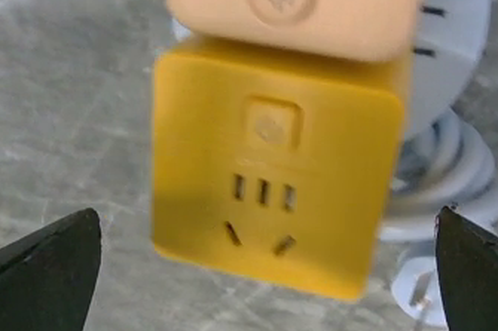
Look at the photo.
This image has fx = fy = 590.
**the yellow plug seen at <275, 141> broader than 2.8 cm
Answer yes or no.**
yes

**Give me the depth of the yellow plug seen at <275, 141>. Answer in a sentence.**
The range from the camera to the yellow plug seen at <275, 141> is 0.136 m.

